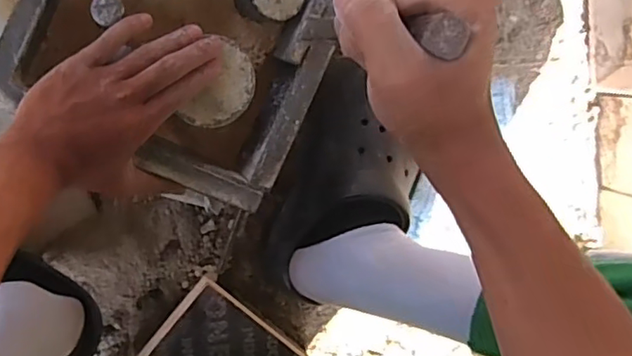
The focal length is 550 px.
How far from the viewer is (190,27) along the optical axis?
1.336ft

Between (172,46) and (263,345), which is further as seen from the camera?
(263,345)

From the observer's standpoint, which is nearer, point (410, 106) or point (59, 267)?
point (410, 106)

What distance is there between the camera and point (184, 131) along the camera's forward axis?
490 mm

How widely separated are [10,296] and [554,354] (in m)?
0.323

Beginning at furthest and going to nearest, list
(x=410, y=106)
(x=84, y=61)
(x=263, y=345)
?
(x=263, y=345), (x=84, y=61), (x=410, y=106)

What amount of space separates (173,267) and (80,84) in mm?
256

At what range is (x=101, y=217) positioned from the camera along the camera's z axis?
0.531m

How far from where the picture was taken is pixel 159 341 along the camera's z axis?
17.86 inches

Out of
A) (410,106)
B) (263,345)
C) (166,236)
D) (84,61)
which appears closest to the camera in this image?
(410,106)

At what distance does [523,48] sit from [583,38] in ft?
0.206

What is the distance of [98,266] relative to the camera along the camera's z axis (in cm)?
54.3

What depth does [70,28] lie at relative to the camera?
0.431 meters

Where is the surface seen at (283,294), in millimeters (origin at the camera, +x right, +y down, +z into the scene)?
(-41, 125, 626)

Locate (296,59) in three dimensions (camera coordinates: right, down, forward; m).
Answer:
(-0.018, -0.095, 0.440)

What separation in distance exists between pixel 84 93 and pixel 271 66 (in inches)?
7.26

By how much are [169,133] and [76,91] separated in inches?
4.97

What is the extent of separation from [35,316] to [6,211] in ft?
0.403

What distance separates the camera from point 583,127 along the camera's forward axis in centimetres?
66.3

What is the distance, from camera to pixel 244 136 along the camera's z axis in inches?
19.83

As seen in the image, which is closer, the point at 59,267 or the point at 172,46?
the point at 172,46

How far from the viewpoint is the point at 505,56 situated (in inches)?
24.60

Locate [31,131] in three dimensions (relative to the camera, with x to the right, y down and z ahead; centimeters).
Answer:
(-19.8, -3.1, 35.2)
